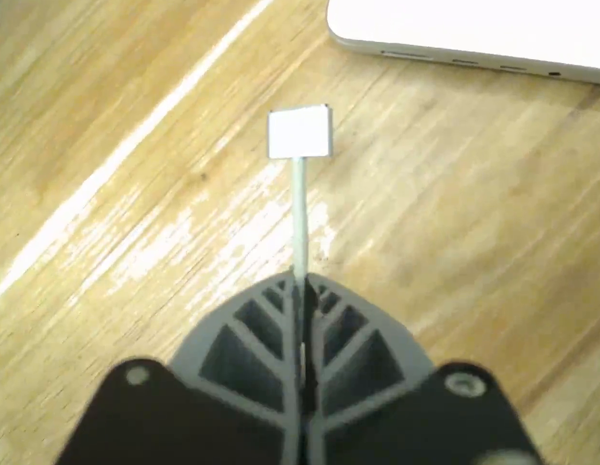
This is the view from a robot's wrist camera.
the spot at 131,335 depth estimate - 172mm
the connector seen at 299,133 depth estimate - 117mm
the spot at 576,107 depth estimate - 143mm
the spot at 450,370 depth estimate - 80mm
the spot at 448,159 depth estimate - 151mm
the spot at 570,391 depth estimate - 144mm
